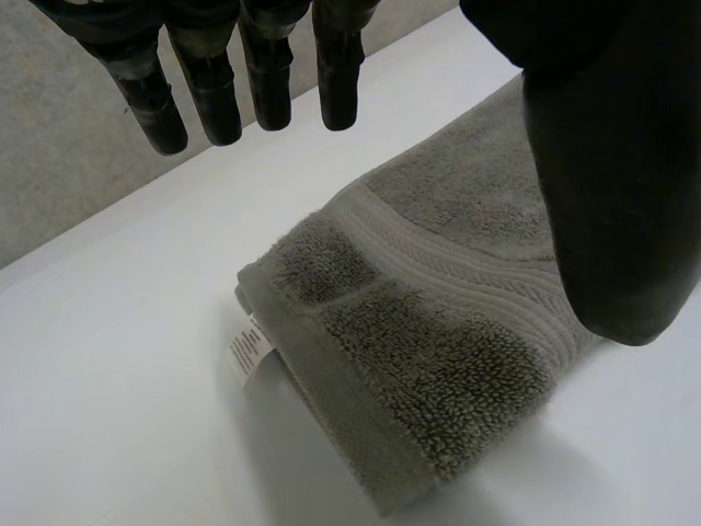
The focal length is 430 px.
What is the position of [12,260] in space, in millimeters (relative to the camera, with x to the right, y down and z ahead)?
(-478, -9, 601)

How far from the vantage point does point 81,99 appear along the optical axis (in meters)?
0.57

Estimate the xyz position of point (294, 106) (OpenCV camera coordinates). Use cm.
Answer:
(-8.9, -24.7, 66.3)

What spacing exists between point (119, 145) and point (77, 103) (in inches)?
2.78

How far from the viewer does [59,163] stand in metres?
0.59

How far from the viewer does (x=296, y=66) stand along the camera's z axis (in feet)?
2.28

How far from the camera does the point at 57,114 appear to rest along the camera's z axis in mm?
567

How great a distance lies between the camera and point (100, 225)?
575 millimetres

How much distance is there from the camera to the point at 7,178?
22.32 inches

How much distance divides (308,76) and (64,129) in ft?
1.21

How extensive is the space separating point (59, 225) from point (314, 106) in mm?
405

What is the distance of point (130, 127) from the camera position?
613mm

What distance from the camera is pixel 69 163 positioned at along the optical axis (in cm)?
59.4

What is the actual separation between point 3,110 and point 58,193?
0.380 ft

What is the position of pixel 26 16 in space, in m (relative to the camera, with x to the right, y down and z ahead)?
(-0.394, -0.303, 0.519)

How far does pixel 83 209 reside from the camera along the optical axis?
0.62m
